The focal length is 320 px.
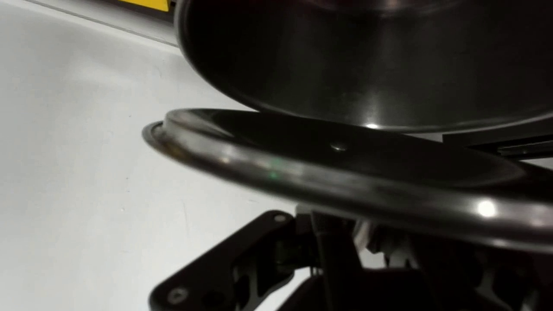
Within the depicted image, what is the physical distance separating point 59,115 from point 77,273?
173 millimetres

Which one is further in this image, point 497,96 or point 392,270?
point 497,96

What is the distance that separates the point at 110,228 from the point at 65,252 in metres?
0.048

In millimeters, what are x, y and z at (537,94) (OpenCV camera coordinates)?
(139, -34, 170)

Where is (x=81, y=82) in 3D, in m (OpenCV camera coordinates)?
(-0.222, -0.084, 0.359)

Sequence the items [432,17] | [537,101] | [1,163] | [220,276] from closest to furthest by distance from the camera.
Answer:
1. [220,276]
2. [537,101]
3. [432,17]
4. [1,163]

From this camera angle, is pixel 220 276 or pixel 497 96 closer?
pixel 220 276

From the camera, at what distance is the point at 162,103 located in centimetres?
38.6

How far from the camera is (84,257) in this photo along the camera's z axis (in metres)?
0.343

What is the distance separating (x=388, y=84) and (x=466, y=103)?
0.052 metres

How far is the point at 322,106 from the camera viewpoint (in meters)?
0.232

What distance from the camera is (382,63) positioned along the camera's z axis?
0.749 ft

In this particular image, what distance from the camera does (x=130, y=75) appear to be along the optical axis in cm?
37.7

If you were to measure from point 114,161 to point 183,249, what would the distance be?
130mm

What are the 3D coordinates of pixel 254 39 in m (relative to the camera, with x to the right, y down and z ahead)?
(-0.015, -0.070, 0.191)

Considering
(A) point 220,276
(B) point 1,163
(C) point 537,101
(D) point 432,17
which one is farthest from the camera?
(B) point 1,163

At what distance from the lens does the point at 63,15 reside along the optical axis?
1.178ft

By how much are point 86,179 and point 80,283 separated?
0.111 meters

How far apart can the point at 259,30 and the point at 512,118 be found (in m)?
0.156

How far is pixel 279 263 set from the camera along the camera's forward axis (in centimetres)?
12.1

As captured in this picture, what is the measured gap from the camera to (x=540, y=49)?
6.55 inches

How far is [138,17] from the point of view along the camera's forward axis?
0.357 metres

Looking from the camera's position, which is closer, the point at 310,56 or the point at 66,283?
the point at 310,56
